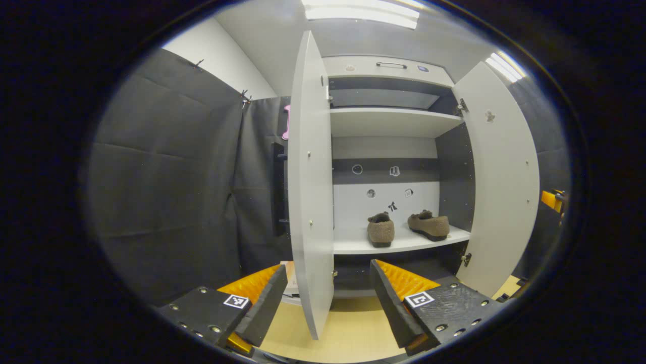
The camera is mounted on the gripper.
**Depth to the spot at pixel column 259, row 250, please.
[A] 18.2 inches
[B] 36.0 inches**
[B] 36.0 inches

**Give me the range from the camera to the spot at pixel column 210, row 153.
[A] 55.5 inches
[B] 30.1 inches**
[B] 30.1 inches

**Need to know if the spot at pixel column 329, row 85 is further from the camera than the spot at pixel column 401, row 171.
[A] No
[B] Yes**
[A] No

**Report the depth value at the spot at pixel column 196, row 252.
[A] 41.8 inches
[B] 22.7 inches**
[B] 22.7 inches

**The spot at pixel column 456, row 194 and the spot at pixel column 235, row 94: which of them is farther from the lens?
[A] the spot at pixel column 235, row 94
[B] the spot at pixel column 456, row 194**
[A] the spot at pixel column 235, row 94

